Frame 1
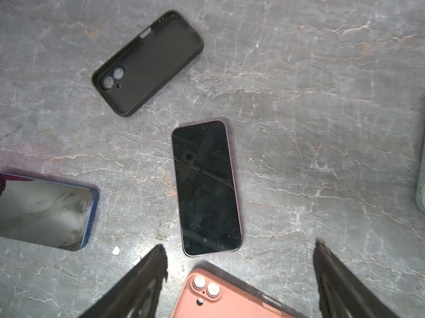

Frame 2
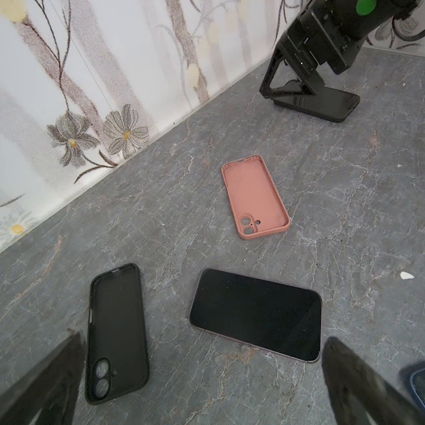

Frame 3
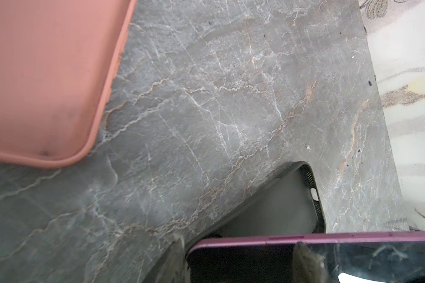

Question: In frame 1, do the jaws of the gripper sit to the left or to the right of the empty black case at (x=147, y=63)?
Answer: Right.

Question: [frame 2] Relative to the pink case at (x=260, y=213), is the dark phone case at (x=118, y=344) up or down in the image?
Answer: Down.

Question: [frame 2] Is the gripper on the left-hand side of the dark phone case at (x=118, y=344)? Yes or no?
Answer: No.

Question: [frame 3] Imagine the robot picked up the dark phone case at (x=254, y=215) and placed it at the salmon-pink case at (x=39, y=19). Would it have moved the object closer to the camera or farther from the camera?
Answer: Closer.

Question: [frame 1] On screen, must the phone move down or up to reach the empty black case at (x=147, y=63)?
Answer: Up.

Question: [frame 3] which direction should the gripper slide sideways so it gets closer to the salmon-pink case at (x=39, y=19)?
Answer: Left.

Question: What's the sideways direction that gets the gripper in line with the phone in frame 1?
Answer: Left.

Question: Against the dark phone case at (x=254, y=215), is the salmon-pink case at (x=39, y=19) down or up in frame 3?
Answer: Up.

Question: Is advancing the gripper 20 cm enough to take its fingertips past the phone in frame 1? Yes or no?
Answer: Yes.

